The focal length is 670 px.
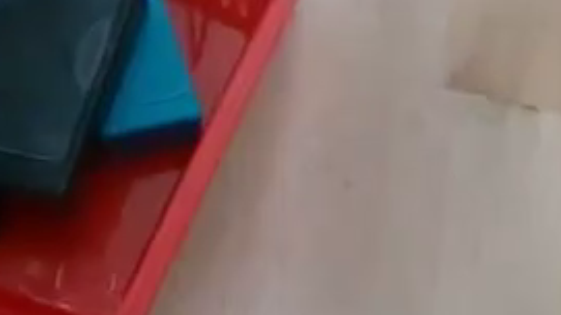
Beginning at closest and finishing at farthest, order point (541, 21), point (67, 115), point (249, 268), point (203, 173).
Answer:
point (203, 173), point (67, 115), point (249, 268), point (541, 21)

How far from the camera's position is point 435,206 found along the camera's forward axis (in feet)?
0.646

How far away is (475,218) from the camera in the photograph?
197 mm

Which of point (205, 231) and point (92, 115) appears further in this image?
point (205, 231)

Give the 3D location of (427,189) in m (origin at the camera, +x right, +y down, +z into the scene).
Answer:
(0.044, 0.009, 0.199)

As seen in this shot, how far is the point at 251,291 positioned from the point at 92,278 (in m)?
0.039

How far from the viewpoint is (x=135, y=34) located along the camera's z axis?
17.9cm

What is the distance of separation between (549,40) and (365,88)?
73mm

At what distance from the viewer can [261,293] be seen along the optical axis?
18.1 centimetres

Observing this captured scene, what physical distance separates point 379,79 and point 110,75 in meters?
0.083

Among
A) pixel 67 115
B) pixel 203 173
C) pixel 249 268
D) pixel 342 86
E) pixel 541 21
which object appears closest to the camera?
pixel 203 173

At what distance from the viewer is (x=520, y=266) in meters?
0.191

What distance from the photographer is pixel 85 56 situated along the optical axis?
16.3cm

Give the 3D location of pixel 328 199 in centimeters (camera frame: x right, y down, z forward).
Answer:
(1.4, 1.2, 19.5)

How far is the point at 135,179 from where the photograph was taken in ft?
0.615

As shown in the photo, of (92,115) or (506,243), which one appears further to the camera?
(506,243)

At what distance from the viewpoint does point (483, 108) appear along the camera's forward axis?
0.214m

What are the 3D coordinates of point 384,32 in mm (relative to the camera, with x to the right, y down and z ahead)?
(34, -40, 222)

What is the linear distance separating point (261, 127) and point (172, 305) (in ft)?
0.187

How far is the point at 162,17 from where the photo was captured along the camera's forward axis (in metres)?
0.186

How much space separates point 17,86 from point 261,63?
53 mm

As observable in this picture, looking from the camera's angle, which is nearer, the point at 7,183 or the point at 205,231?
the point at 7,183

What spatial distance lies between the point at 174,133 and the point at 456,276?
0.086 m
